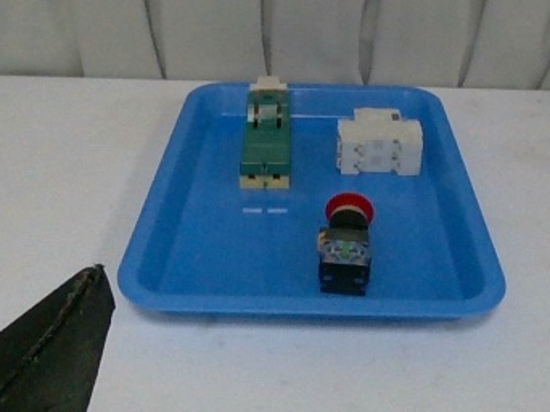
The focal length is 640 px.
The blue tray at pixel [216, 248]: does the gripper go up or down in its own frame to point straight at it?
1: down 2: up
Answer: 1
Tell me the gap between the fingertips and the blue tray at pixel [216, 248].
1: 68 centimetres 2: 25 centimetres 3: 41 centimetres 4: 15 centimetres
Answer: 3
